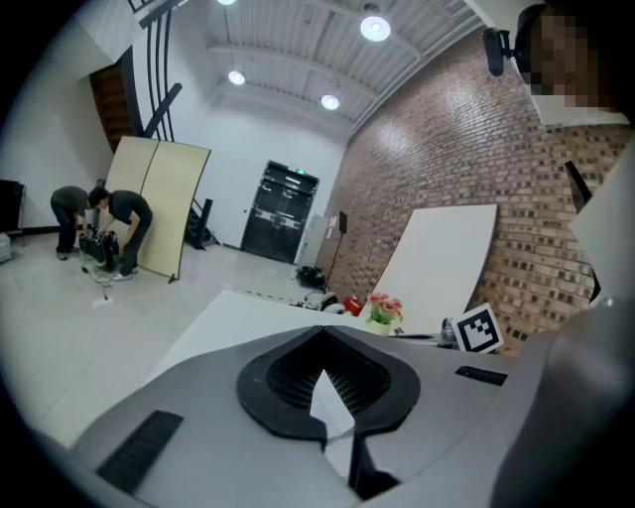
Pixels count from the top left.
[INFO] nearer to lens (the spot at pixel (209, 237) / the spot at pixel (414, 297)): The spot at pixel (414, 297).
[INFO] larger camera distance the spot at pixel (361, 219) or the spot at pixel (232, 156): The spot at pixel (232, 156).
[INFO] distance between the spot at pixel (209, 237) and the spot at pixel (414, 297): 5.38 m.
[INFO] the spot at pixel (201, 209) depth estimate: 3.21 m.
[INFO] the spot at pixel (342, 198) range from camera: 4.02 m.
[INFO] the spot at pixel (229, 185) range from camera: 4.30 m.
[INFO] the spot at pixel (361, 219) / the spot at pixel (232, 156) distance: 4.79 m.
